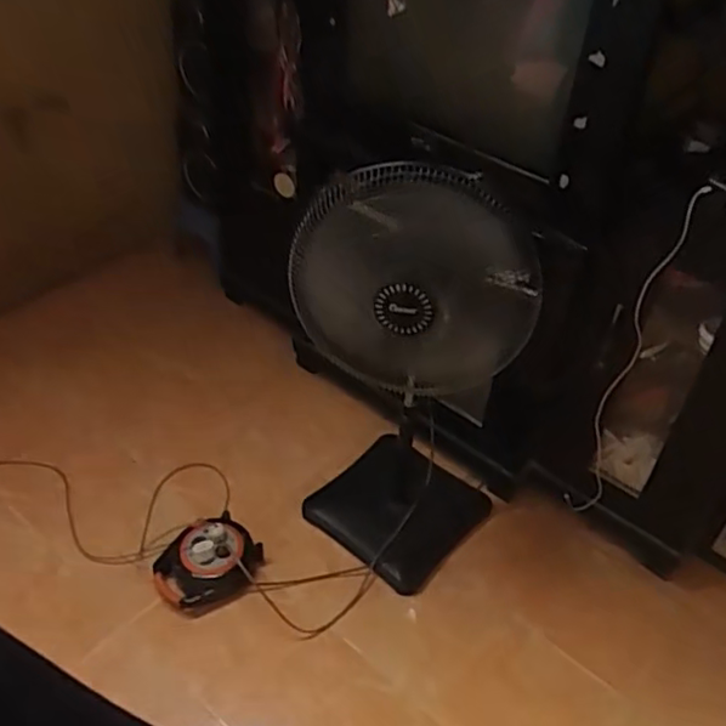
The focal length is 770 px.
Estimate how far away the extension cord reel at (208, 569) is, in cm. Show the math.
Edges: (168, 603), (245, 528)
Actual size ≈ 23.9 cm
Size in pixels = sqrt((245 - 168)^2 + (603 - 528)^2) = 107 px
Distance = focal length * actual size / size in pixels = 770 * 23.9 / 107 = 172.0 cm
